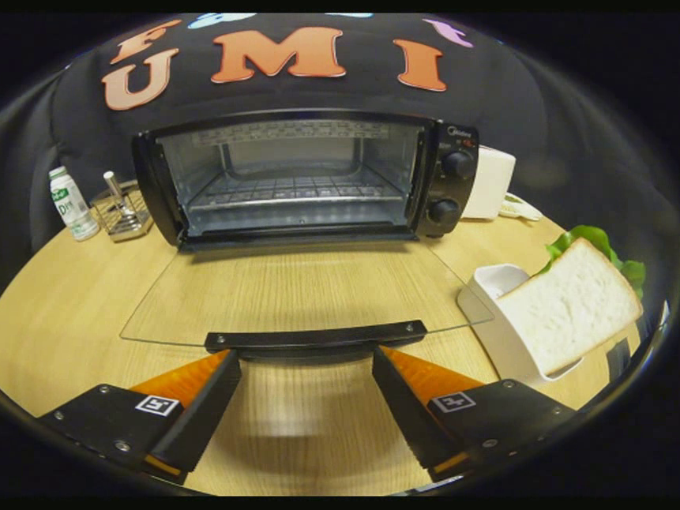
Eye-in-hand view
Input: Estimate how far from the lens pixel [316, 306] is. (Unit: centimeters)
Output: Close to 23.5 centimeters.
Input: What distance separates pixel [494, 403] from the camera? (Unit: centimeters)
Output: Somewhere near 6.8 centimeters.
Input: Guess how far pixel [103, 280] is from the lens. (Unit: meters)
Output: About 0.253 meters.
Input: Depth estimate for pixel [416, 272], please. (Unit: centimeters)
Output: I'd estimate 27.9 centimeters.
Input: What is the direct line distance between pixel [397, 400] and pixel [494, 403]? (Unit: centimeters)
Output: About 5.0 centimeters.
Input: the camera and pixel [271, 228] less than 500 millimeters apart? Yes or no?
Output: Yes.
